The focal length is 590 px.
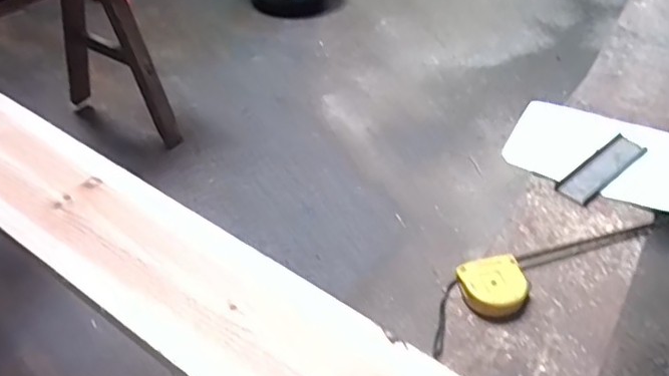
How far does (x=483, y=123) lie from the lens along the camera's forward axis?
5.321 ft

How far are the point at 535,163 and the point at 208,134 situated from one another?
0.98 m

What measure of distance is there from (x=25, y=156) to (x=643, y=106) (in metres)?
0.77

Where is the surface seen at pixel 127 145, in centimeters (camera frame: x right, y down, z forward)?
(-53.2, -10.8, 149.6)

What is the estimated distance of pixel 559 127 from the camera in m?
0.74

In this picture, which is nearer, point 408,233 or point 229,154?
point 408,233

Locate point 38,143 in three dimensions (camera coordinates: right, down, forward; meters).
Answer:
(-0.324, -0.048, 0.635)

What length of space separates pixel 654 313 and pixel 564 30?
43.99 inches

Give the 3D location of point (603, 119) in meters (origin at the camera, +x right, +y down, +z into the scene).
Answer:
(0.346, -0.088, 0.767)

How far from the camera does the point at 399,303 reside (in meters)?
1.13

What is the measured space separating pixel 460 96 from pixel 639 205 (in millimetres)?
1021

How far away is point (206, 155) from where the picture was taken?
1439 millimetres

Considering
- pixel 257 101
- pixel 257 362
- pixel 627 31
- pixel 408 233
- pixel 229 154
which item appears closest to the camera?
pixel 257 362

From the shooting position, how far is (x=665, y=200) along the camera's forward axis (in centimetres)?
64.7

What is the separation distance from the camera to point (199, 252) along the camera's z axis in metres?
0.53

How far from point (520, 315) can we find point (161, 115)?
3.519ft

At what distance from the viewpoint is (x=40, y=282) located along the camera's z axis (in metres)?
1.13

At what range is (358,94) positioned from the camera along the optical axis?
1725mm

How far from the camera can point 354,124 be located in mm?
1602

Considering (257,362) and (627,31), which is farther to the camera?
(627,31)

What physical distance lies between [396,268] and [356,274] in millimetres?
82

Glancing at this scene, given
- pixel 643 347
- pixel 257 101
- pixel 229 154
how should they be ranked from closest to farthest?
1. pixel 643 347
2. pixel 229 154
3. pixel 257 101

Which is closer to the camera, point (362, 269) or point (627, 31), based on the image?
point (627, 31)
